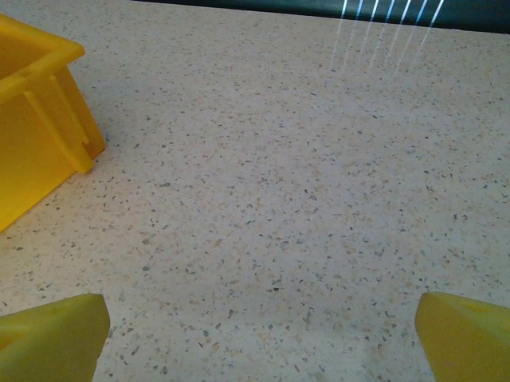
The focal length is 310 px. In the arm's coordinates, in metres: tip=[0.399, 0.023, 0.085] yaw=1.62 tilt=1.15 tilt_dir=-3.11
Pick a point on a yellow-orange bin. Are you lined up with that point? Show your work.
Yellow-orange bin: at (32, 159)
Spot straight below the gripper: (253, 362)
Gap right in the image ≈ -0.132 m
Gap up in the image ≈ 0.099 m
Image right, in the arm's axes = (cos(yaw), sin(yaw)) = (cos(1.62), sin(1.62)) = (-0.049, 0.999)
Image up, in the arm's axes = (-sin(yaw), cos(yaw)) = (-0.999, -0.049)
Move = gap right * image right + gap up * image up = -0.132 * (-0.049, 0.999) + 0.099 * (-0.999, -0.049) = (-0.092, -0.137) m
Target = tip + move = (0.399, 0.023) + (-0.092, -0.137) = (0.307, -0.114) m
Distance to move = sqrt((-0.092)^2 + (-0.137)^2) = 0.165 m
Lined up (within 0.02 m)? 0.165 >= 0.02, so no
